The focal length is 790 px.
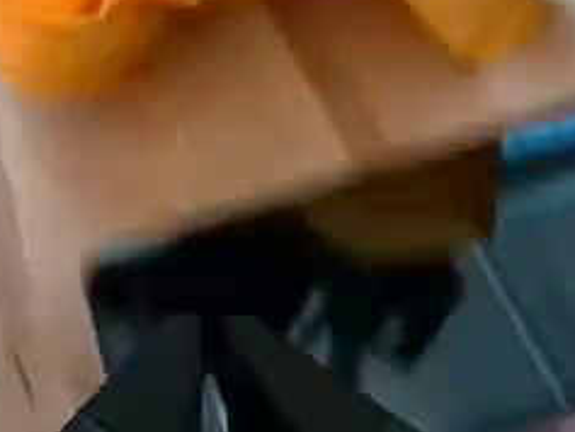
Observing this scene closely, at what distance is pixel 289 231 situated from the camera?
0.19 m

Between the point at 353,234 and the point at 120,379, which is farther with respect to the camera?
the point at 353,234

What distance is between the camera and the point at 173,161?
19.7 centimetres

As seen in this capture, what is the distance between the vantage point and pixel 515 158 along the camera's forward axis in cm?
19.6

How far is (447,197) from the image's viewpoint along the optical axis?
19.0 cm

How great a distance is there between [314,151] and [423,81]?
1.40 inches

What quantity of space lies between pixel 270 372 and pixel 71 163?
126 mm

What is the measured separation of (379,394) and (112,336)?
0.06 metres

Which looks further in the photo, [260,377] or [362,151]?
[362,151]

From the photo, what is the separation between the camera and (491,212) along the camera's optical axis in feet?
0.62

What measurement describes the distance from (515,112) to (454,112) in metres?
0.01

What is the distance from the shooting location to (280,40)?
0.22 m

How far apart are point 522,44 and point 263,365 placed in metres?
0.15

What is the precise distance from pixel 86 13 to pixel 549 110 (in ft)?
0.38

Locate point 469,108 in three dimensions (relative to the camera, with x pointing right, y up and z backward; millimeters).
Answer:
(44, 27, -205)

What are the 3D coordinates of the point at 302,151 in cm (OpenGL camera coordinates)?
(0.3, 1.6, -19.9)

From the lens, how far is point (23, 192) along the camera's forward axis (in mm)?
192

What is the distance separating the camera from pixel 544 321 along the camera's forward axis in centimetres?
17.3

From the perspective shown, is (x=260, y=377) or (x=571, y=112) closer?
(x=260, y=377)

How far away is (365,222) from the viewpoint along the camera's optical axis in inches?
7.36

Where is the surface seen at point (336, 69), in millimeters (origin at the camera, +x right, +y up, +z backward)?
(12, 39, -213)
